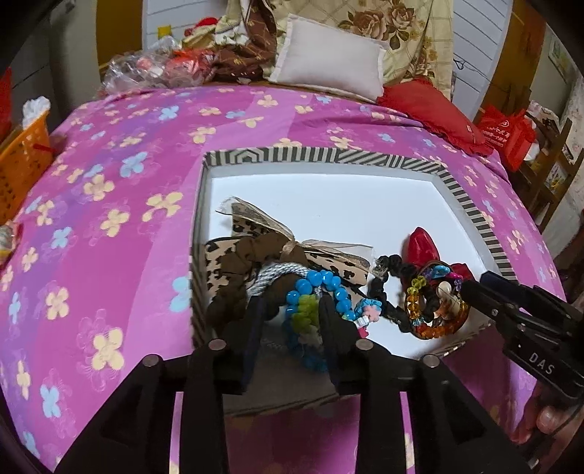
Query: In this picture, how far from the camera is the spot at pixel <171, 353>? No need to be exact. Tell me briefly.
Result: 13 centimetres.
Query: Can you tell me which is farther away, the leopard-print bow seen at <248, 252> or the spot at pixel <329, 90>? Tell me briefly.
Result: The spot at pixel <329, 90>, it's more distant.
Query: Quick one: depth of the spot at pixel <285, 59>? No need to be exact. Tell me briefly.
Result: Roughly 58 centimetres.
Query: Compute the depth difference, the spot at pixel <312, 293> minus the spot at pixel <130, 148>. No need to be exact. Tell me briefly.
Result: Approximately -12 centimetres.
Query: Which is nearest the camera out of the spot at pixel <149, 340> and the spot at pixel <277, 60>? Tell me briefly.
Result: Going with the spot at pixel <149, 340>.
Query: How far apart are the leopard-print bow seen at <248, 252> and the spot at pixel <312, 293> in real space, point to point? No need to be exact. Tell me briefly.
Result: Estimated: 5 centimetres.
